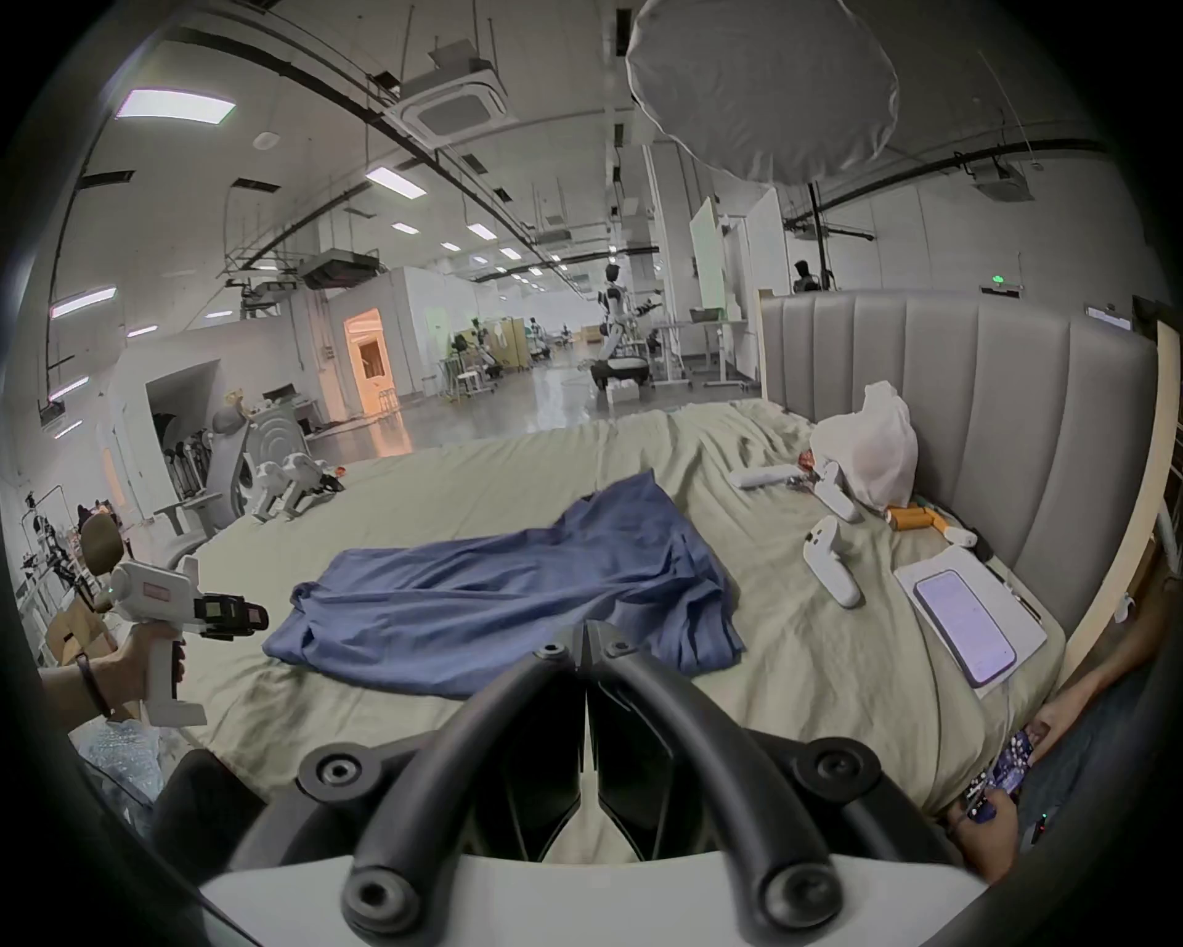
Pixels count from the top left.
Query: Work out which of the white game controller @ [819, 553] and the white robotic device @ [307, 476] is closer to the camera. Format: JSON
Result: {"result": "white game controller"}
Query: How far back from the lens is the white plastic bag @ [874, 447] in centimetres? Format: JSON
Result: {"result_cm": 41.9}
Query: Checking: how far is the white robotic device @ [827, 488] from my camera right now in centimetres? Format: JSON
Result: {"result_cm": 49.9}
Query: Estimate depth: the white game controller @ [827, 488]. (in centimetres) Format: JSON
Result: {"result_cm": 49.9}
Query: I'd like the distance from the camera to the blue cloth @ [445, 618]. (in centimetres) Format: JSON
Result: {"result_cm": 39.7}
